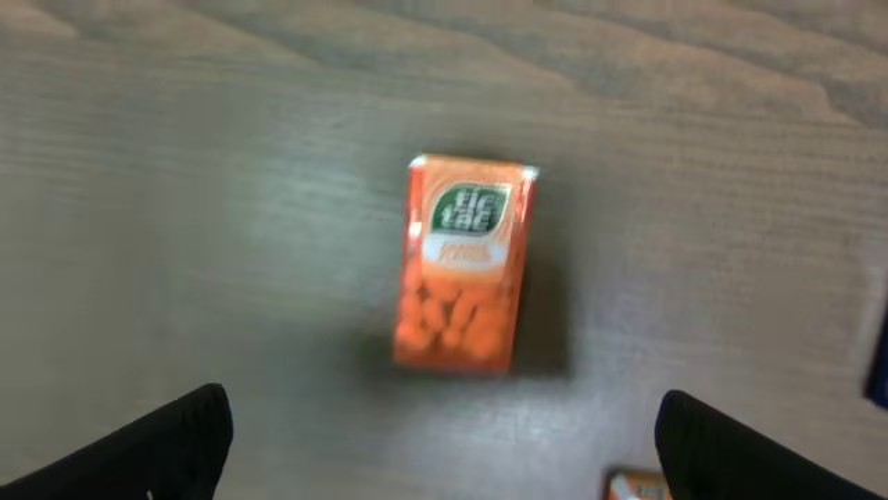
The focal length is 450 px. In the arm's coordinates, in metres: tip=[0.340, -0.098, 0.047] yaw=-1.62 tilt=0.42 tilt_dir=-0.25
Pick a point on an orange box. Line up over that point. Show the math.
Orange box: at (469, 202)
Spot straight below the gripper: (432, 357)
Offset right in the picture ≈ 0.011 m
Offset up in the picture ≈ 0.049 m
Picture right, in the arm's axes = (cos(yaw), sin(yaw)) = (cos(-1.62), sin(-1.62)) = (-0.049, -0.999)
Picture up, in the arm's axes = (-sin(yaw), cos(yaw)) = (0.999, -0.049)
Move = offset right × picture right + offset up × picture up = 0.011 × (-0.049, -0.999) + 0.049 × (0.999, -0.049) = (0.048, -0.013) m
Target = tip + move = (0.340, -0.098) + (0.048, -0.013) = (0.388, -0.111) m
Distance to move = √(0.048² + (-0.013)²) = 0.050 m
Lined up before the move (within 0.02 m)? 0.050 ≥ 0.02, so no
